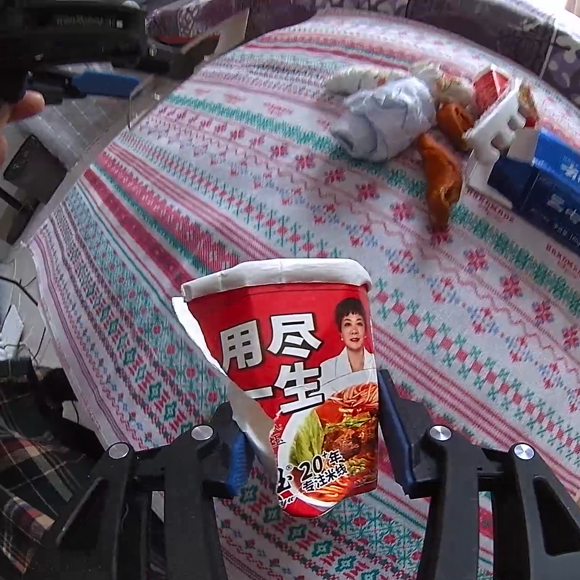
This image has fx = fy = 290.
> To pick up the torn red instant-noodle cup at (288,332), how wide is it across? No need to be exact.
0.05 metres
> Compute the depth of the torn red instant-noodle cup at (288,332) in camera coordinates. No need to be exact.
0.09 metres
